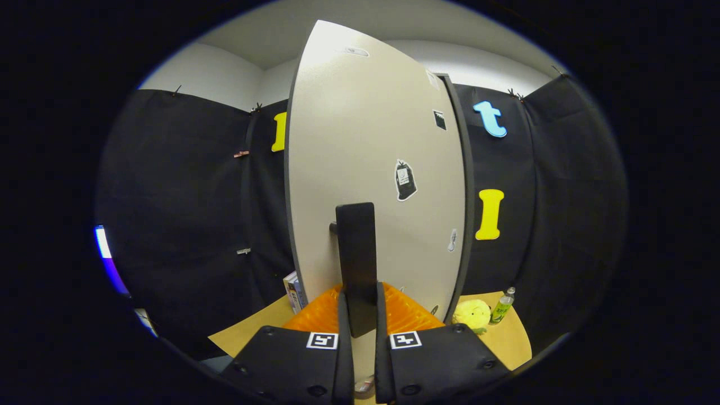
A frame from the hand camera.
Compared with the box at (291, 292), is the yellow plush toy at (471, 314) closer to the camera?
Yes.
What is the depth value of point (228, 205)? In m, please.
0.838 m, roughly.
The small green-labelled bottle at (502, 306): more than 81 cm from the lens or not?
No.
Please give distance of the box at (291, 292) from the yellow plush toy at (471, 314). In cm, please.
Around 68.3 cm.
